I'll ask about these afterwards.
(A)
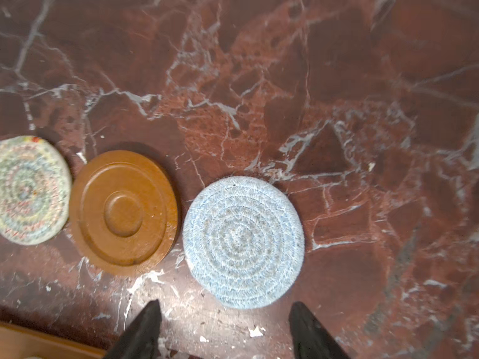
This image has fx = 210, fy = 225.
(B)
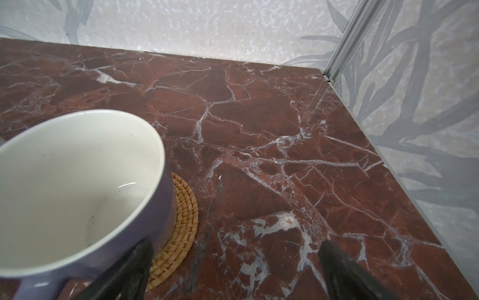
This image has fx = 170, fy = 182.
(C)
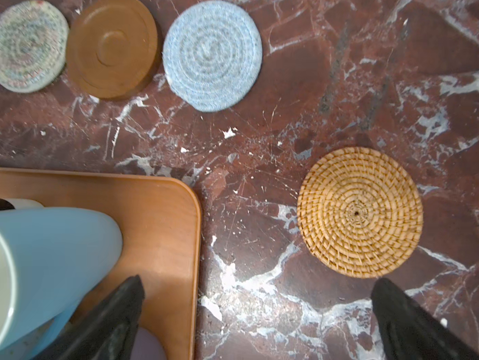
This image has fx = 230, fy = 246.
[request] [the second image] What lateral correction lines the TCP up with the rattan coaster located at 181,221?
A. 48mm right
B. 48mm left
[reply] B
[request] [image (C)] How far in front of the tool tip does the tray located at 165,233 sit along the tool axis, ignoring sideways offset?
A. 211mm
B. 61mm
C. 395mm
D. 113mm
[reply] D
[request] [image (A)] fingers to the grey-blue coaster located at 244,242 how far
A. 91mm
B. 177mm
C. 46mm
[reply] A
